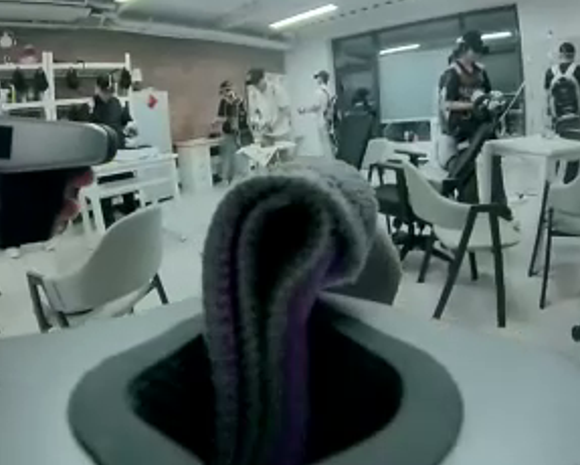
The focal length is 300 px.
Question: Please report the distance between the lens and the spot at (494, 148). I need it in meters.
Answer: roughly 1.80 metres

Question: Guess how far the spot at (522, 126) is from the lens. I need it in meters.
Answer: roughly 3.73 metres

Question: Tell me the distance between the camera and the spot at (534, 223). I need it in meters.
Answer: roughly 2.29 metres

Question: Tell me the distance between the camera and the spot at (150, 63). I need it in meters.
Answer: roughly 3.79 metres

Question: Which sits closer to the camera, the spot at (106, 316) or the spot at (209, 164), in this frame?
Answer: the spot at (106, 316)

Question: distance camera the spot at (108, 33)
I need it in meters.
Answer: roughly 3.20 metres

